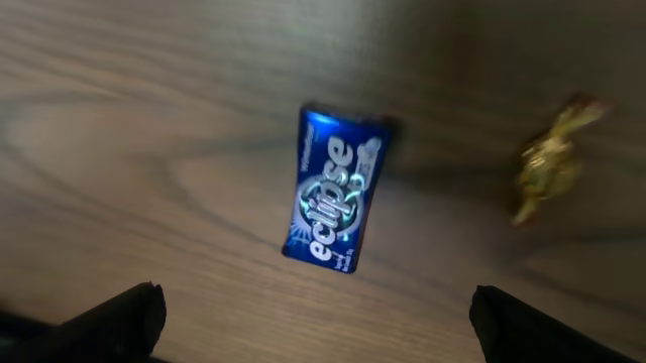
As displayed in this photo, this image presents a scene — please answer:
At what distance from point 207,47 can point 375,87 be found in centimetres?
7.8

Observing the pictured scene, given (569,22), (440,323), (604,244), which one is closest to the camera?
(569,22)

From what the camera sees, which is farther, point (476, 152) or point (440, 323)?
point (440, 323)

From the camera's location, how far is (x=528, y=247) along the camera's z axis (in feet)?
0.517

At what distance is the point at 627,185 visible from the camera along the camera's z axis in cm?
13.8

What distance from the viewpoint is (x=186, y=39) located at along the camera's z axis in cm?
14.9

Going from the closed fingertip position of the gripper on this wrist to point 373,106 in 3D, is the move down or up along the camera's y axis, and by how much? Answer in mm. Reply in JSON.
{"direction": "up", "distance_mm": 65}

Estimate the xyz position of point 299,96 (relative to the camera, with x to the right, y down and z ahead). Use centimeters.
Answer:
(-1.0, -4.0, 14.9)

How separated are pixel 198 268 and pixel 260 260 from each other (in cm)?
4.4

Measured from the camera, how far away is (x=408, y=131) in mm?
147

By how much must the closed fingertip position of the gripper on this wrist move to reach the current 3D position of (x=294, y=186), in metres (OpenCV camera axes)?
(-0.014, -0.030, 0.069)

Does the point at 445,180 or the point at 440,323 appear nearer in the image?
the point at 445,180

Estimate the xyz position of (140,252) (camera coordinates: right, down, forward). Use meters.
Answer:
(-0.114, 0.043, 0.208)

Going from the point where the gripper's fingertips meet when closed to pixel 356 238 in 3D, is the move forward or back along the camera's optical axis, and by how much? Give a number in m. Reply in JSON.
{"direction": "forward", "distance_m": 0.055}

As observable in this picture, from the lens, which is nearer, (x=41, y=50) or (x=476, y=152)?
(x=476, y=152)

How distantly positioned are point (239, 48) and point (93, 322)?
0.390 ft

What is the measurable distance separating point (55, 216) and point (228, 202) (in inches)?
4.91

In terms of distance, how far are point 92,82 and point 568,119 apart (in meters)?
0.220

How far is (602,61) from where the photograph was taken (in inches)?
4.84

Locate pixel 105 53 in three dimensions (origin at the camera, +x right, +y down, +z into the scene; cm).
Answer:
(-10.5, -6.4, 15.9)

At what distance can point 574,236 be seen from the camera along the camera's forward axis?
15.1cm

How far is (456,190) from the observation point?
0.153 m

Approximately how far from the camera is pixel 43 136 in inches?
7.35

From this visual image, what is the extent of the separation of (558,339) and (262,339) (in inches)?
7.44

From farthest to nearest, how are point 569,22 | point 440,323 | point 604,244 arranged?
point 440,323, point 604,244, point 569,22

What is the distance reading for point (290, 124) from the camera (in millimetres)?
156

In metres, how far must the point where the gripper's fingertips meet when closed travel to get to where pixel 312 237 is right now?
0.058
